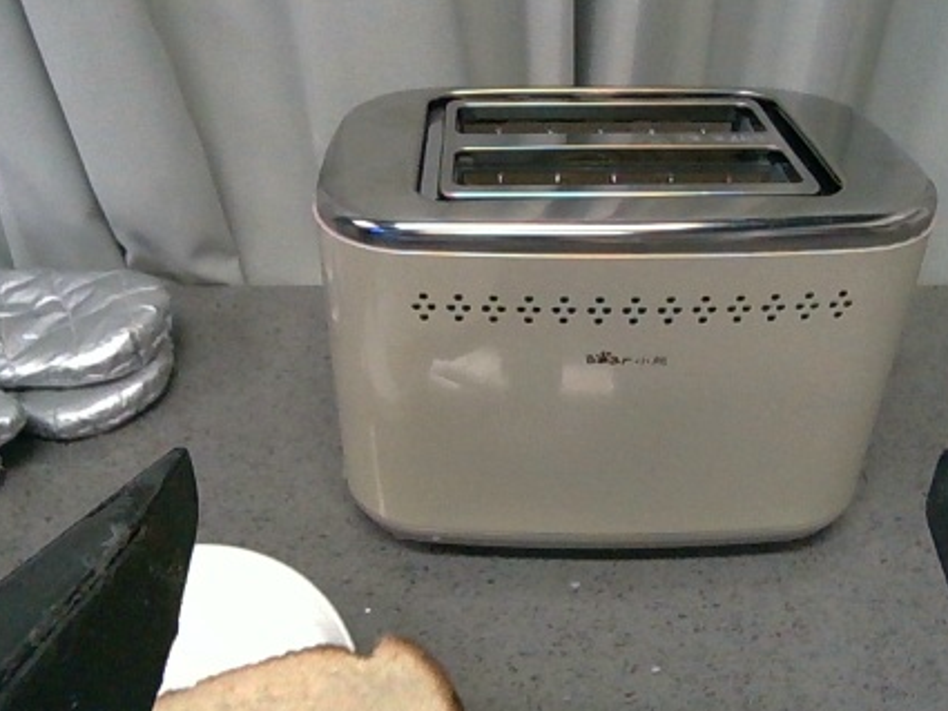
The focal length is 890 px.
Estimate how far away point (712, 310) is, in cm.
33.7
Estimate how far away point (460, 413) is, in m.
0.363
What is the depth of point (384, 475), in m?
0.389
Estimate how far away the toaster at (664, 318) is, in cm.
35.6
